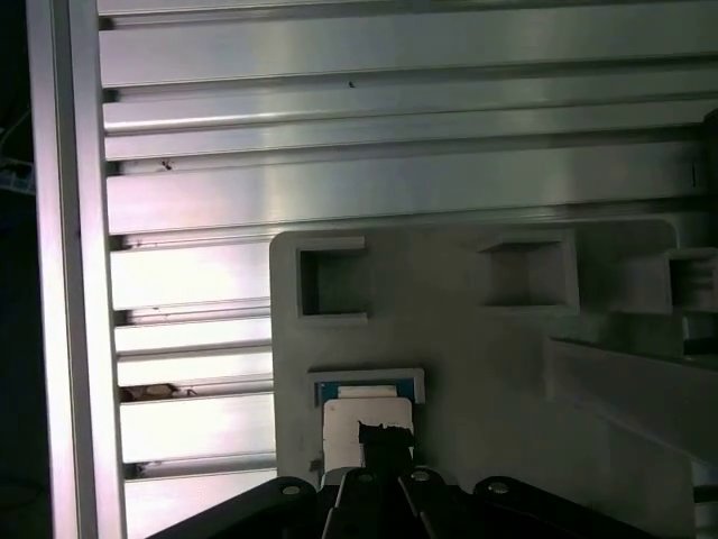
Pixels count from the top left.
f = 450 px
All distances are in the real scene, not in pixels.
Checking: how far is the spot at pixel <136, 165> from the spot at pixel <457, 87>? 17.9 centimetres
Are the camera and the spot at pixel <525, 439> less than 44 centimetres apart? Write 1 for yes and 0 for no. 1
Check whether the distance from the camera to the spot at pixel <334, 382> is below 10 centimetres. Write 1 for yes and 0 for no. 0
